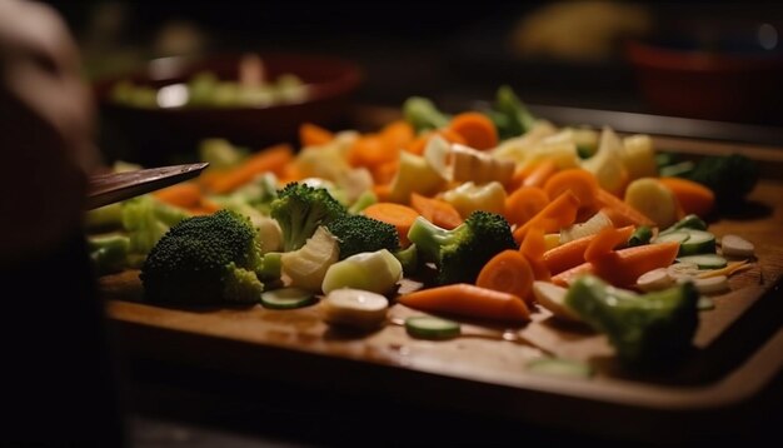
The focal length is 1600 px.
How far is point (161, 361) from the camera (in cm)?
77.1
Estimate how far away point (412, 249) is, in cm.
84.9
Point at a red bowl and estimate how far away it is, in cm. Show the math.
Pixel: (223, 122)
Opposite edges: (103, 127), (358, 84)
Size in the image = √((358 − 103)² + (127 − 84)²) = 259 px
Physical size ≈ 18.4 cm
Distance = focal length × physical size / size in the image = 1600 × 18.4 / 259 = 113.7 cm
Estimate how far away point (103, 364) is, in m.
0.564
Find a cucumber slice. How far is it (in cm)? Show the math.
Pixel: (560, 367)
Opposite edges: (528, 364), (592, 371)
Size in the image = √((592 − 528)² + (371 − 364)²) = 64 px
Physical size ≈ 2.9 cm
Distance = focal length × physical size / size in the image = 1600 × 2.9 / 64 = 72.5 cm
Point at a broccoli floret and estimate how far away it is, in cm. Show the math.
Pixel: (638, 319)
Opposite edges: (565, 297), (692, 336)
Size in the image = √((692 − 565)² + (336 − 297)²) = 133 px
Physical size ≈ 5.9 cm
Distance = focal length × physical size / size in the image = 1600 × 5.9 / 133 = 71.0 cm
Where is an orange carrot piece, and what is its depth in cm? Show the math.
Pixel: (468, 302)
Opposite edges: (400, 295), (529, 310)
Size in the image = √((529 − 400)² + (310 − 295)²) = 130 px
Physical size ≈ 6.3 cm
Distance = focal length × physical size / size in the image = 1600 × 6.3 / 130 = 77.5 cm
